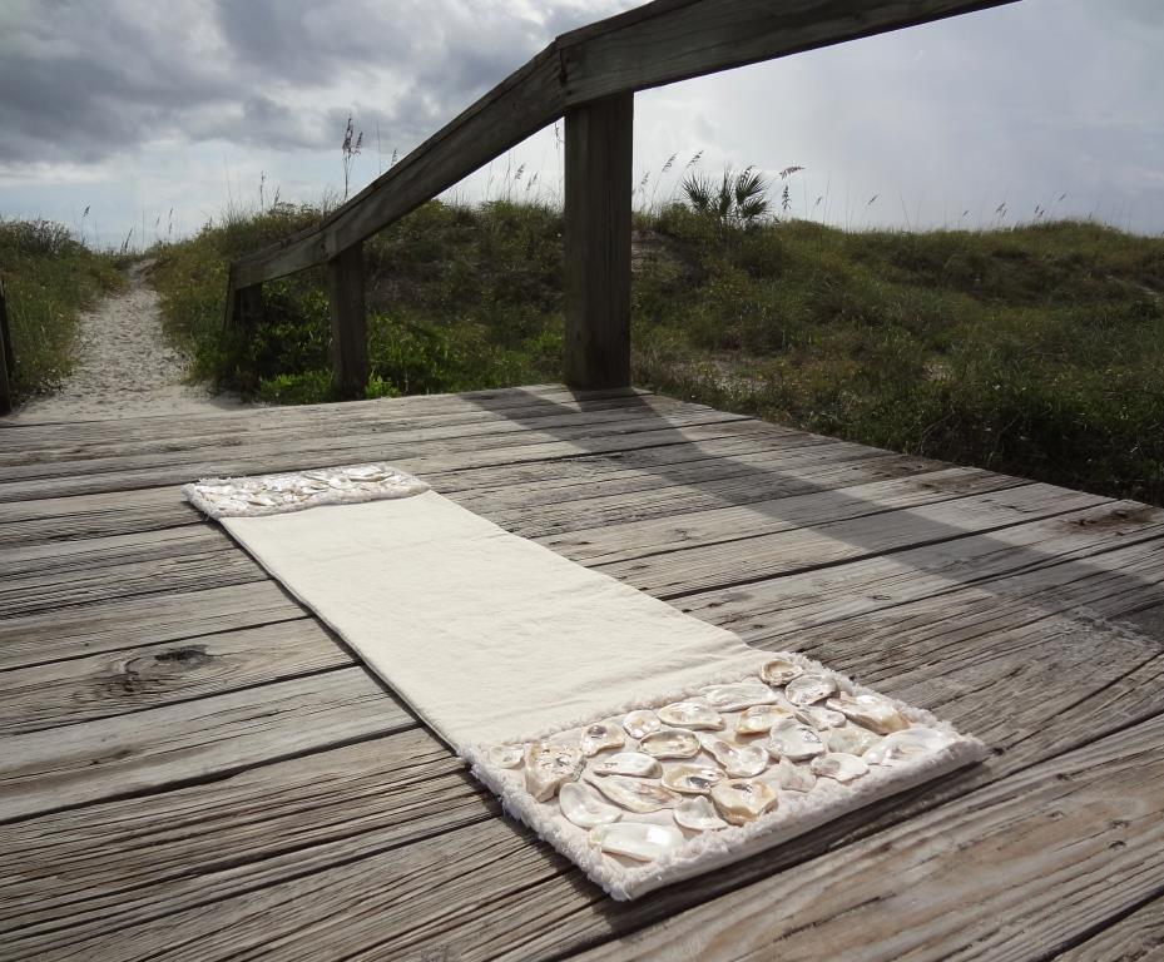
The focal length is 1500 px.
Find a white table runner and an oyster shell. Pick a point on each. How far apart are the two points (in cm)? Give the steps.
White table runner: at (548, 665), depth ≈ 170.3 cm
Oyster shell: at (637, 839), depth ≈ 139.8 cm
Offset in the image plane ≈ 15.3 cm
Depth offset = 170.3 - 139.8 = 30.5 cm
Straight-line distance = √(offset in the image plane² + depth offset²) = √(15.3² + 30.5²) = 34.1 cm
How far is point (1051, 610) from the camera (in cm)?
184.6
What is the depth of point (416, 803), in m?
1.46
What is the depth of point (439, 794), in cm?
147.7
